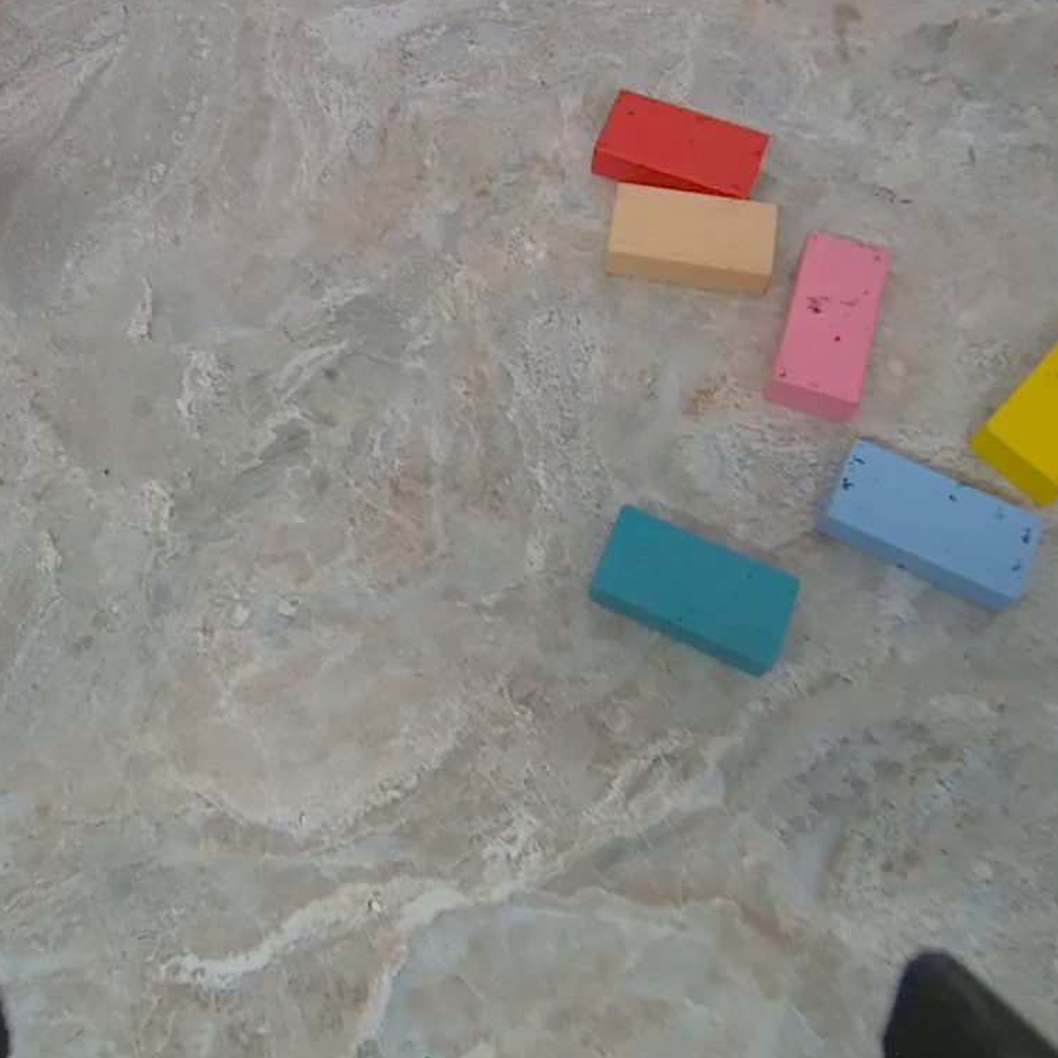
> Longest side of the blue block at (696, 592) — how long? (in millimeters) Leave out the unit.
61
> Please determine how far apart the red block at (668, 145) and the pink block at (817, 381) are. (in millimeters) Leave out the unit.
106
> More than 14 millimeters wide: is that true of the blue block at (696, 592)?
yes
